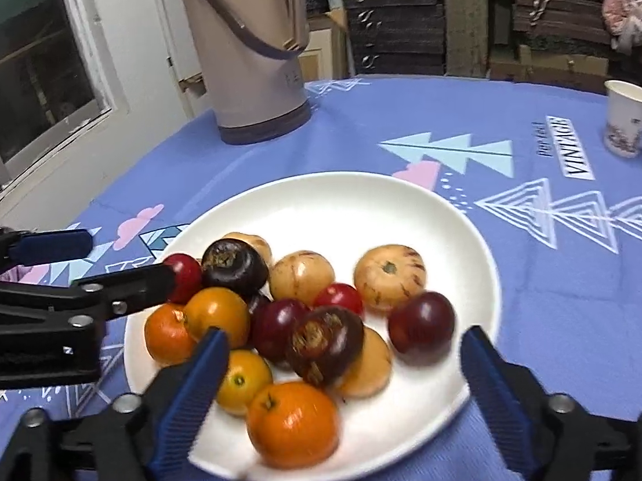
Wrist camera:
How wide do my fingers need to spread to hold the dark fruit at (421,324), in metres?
Around 0.038 m, I'd say.
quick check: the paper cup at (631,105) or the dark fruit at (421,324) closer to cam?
The dark fruit is in front.
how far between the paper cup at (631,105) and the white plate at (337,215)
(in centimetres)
They're about 36.7 cm apart.
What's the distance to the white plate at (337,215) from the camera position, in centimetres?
Around 30.8 cm.
